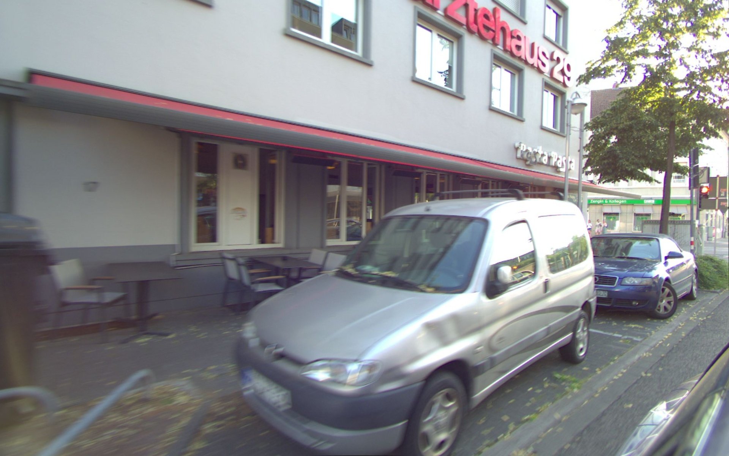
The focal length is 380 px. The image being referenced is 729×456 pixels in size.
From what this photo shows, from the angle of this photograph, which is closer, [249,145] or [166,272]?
[166,272]

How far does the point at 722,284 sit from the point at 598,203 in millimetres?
32412

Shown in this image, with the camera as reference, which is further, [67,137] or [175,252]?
[175,252]

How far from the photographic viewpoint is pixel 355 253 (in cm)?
352

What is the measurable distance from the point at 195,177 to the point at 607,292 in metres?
6.87

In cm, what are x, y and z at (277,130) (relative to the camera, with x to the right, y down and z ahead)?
(-99, -108, 454)

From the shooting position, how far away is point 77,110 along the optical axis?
130 inches

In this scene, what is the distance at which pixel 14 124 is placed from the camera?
4.46 m

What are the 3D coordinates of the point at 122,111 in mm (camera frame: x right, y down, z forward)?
(-2228, -1007, 3535)

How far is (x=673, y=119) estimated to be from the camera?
10557 mm

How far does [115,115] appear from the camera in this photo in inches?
138

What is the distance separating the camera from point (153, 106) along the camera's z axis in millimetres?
3682

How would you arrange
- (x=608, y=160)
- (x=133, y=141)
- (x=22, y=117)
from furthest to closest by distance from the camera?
(x=608, y=160), (x=133, y=141), (x=22, y=117)

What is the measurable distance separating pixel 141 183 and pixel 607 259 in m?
7.65

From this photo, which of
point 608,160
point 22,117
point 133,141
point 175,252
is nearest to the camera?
point 22,117

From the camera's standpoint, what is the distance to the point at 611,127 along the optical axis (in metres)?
11.3

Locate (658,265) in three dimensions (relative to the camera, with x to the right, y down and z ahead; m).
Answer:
(4.92, 0.66, 6.21)

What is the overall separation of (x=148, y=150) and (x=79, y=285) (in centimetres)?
193

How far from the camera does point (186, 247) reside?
18.7 feet

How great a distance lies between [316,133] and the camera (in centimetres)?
547

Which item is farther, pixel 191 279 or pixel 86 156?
pixel 191 279

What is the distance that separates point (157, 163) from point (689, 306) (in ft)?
30.8

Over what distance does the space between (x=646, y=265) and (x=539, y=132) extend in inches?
314
